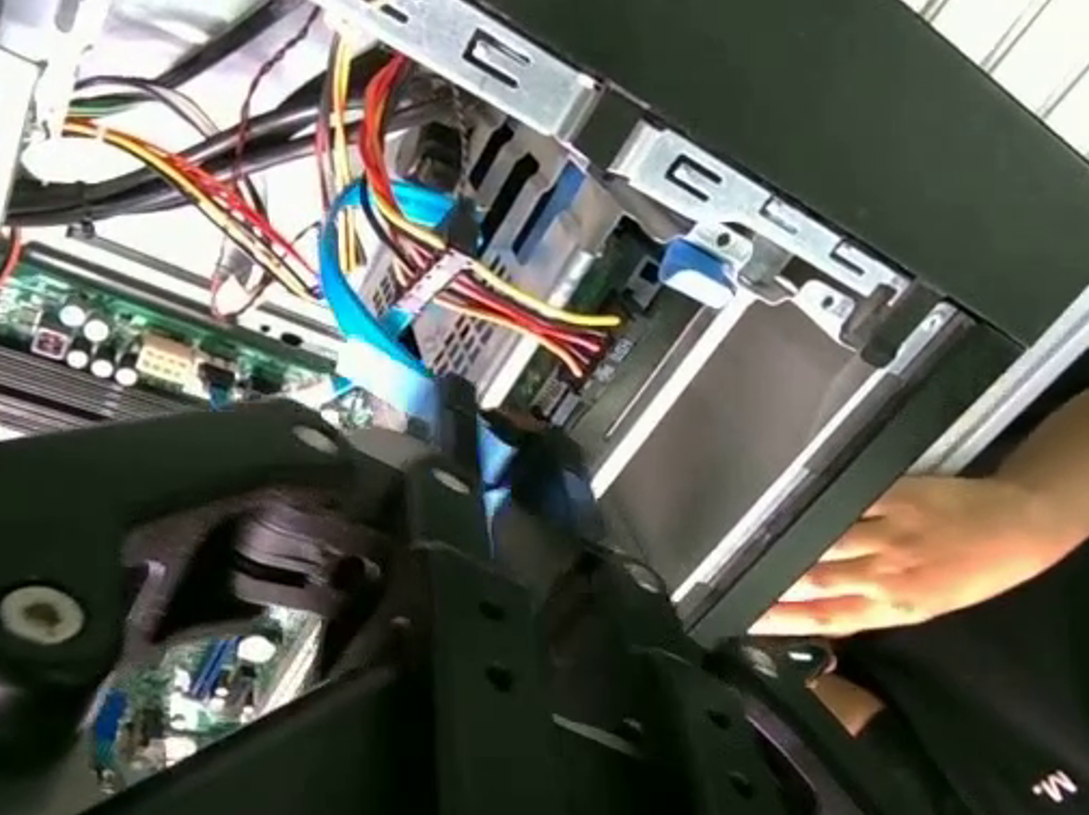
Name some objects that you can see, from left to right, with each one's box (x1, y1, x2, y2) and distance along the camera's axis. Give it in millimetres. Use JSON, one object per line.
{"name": "black cable", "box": [6, 101, 438, 226], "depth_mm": 259}
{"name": "red yellow wire bundle", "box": [360, 56, 619, 377], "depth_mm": 198}
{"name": "silver metal bracket", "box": [610, 123, 908, 298], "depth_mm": 163}

